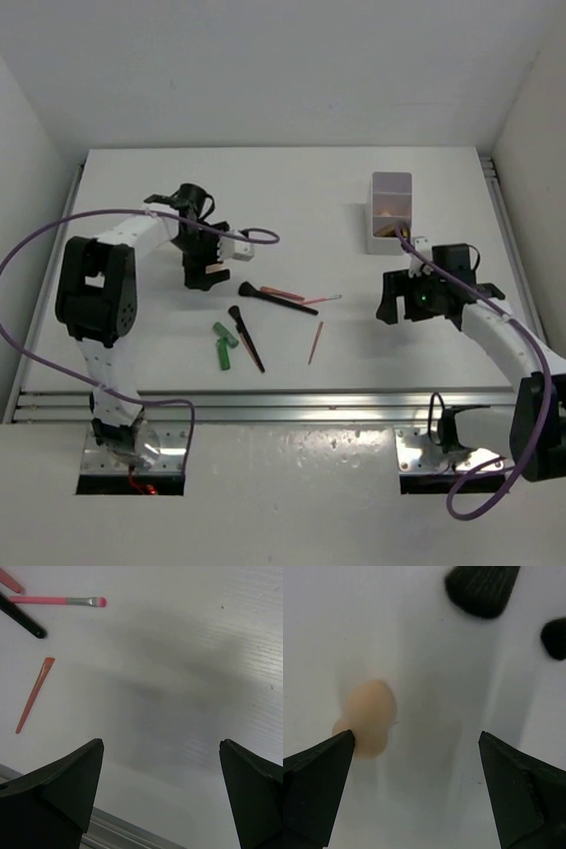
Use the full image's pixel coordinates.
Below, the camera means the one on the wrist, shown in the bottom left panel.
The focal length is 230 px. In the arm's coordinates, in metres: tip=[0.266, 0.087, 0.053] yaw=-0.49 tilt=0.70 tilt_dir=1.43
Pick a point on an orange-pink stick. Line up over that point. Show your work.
Orange-pink stick: pixel (33, 694)
Where the gripper would land: (182, 718)
Offset right in the picture ≈ -0.165 m
Offset up in the picture ≈ 0.018 m
Picture right, in the arm's axes = (cos(yaw), sin(yaw)) = (cos(-0.49), sin(-0.49)) = (0.882, -0.471)
Picture up, in the arm's axes = (-sin(yaw), cos(yaw)) = (0.471, 0.882)
Move = offset right * picture right + offset up * picture up = -0.165 * (0.882, -0.471) + 0.018 * (0.471, 0.882) = (-0.137, 0.094) m
Goal = tip + move = (0.266, 0.087) + (-0.137, 0.094) = (0.129, 0.181) m
Distance to move = sqrt((-0.137)^2 + 0.094^2) = 0.166 m
Lined up before the move (within 0.02 m)? 0.166 >= 0.02, so no
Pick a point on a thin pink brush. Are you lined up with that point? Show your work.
Thin pink brush: pixel (61, 600)
Where the gripper would land: (182, 718)
Offset right in the picture ≈ -0.117 m
Offset up in the picture ≈ 0.109 m
Picture right, in the arm's axes = (cos(yaw), sin(yaw)) = (cos(-0.49), sin(-0.49)) = (0.882, -0.471)
Picture up, in the arm's axes = (-sin(yaw), cos(yaw)) = (0.471, 0.882)
Move = offset right * picture right + offset up * picture up = -0.117 * (0.882, -0.471) + 0.109 * (0.471, 0.882) = (-0.052, 0.151) m
Goal = tip + move = (0.266, 0.087) + (-0.052, 0.151) = (0.214, 0.238) m
Distance to move = sqrt((-0.052)^2 + 0.151^2) = 0.160 m
Lined up (within 0.02 m)? 0.160 >= 0.02, so no
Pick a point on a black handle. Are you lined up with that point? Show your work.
Black handle: pixel (8, 607)
Where the gripper would land: (182, 718)
Offset right in the picture ≈ -0.172 m
Offset up in the picture ≈ 0.104 m
Picture right, in the arm's axes = (cos(yaw), sin(yaw)) = (cos(-0.49), sin(-0.49)) = (0.882, -0.471)
Picture up, in the arm's axes = (-sin(yaw), cos(yaw)) = (0.471, 0.882)
Move = offset right * picture right + offset up * picture up = -0.172 * (0.882, -0.471) + 0.104 * (0.471, 0.882) = (-0.103, 0.173) m
Goal = tip + move = (0.266, 0.087) + (-0.103, 0.173) = (0.163, 0.260) m
Distance to move = sqrt((-0.103)^2 + 0.173^2) = 0.201 m
Lined up (within 0.02 m)? 0.201 >= 0.02, so no
